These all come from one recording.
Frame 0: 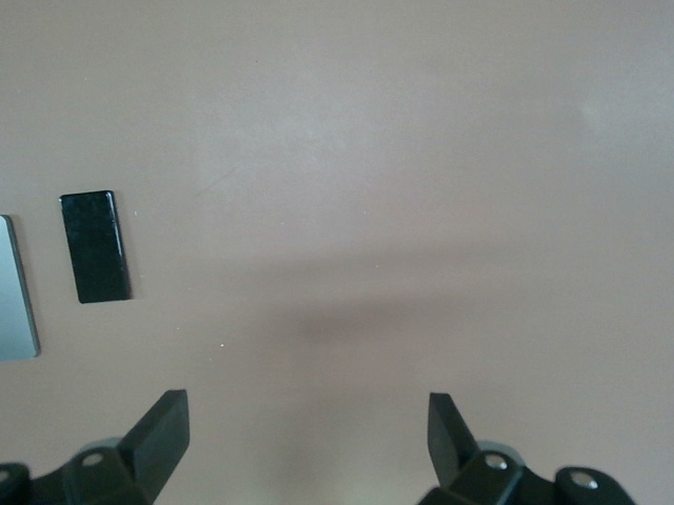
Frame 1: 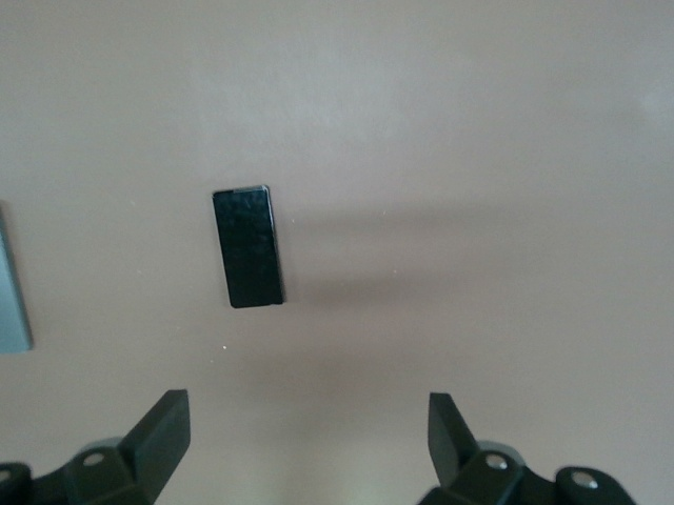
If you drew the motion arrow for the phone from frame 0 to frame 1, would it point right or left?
right

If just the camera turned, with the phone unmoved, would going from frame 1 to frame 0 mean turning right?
yes

